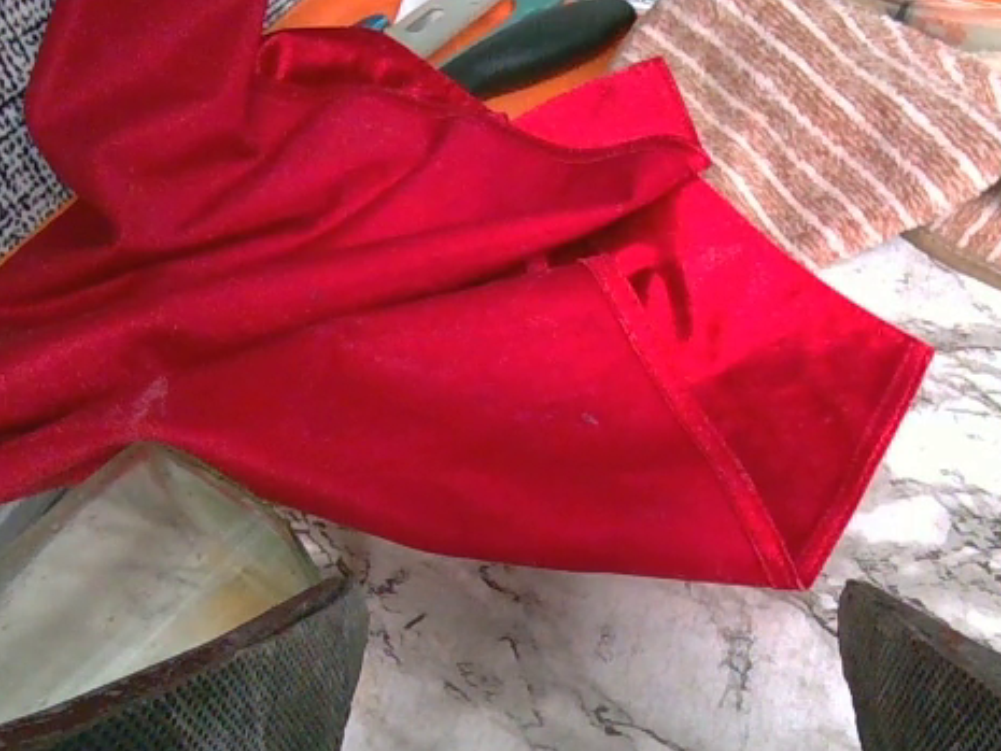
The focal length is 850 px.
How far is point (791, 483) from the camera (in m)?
0.265
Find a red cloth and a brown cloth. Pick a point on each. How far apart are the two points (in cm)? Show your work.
Red cloth: pixel (457, 330), depth: about 22.9 cm
Brown cloth: pixel (853, 132), depth: about 30.6 cm
Gap across the image: about 15.7 cm
Depth gap = 30.6 - 22.9 = 7.7 cm
Total distance = sqrt(gap across the image^2 + depth gap^2) = sqrt(15.7^2 + 7.7^2) = 17.5 cm
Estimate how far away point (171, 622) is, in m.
0.232
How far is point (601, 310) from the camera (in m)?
0.229
